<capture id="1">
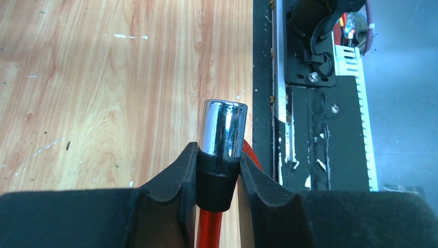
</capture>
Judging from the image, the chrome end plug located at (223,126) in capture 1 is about 5.8 cm long.
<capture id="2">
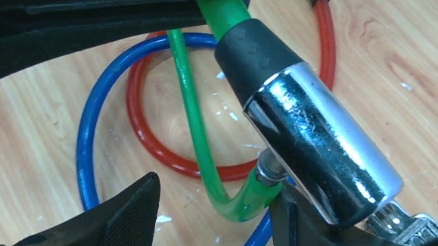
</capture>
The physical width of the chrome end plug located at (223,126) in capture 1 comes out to 2.3 cm.
